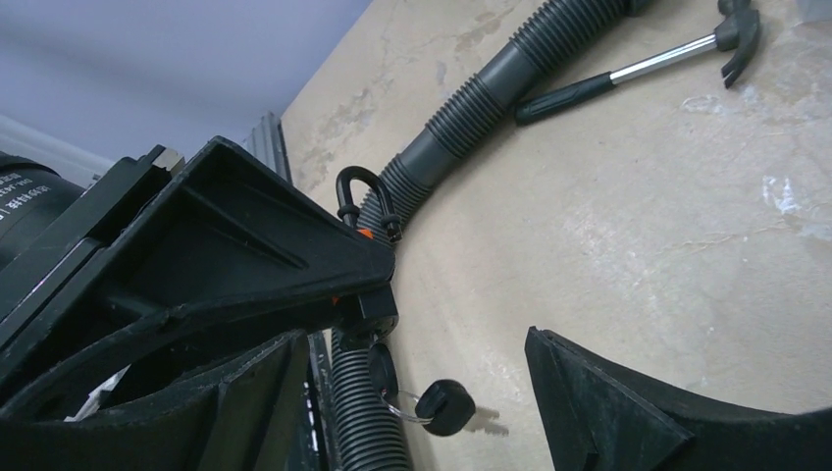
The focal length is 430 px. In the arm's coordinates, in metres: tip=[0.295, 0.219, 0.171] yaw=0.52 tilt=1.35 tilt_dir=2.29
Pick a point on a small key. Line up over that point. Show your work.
Small key: pixel (445, 406)
Where the gripper would land: (592, 406)
Gap right in the image ~ -0.015 m
Gap up in the image ~ -0.014 m
Image right, in the arm's axes = (cos(yaw), sin(yaw)) = (cos(0.52), sin(0.52)) = (0.868, 0.497)
Image up, in the arm's axes = (-sin(yaw), cos(yaw)) = (-0.497, 0.868)
Move = gap right * image right + gap up * image up = -0.015 * (0.868, 0.497) + (-0.014) * (-0.497, 0.868) = (-0.006, -0.020) m
Target = tip + move = (0.295, 0.219) + (-0.006, -0.020) = (0.289, 0.199) m
Distance to move = sqrt((-0.006)**2 + (-0.020)**2) = 0.021 m
Lined up already (within 0.02 m)? 0.021 >= 0.02, so no
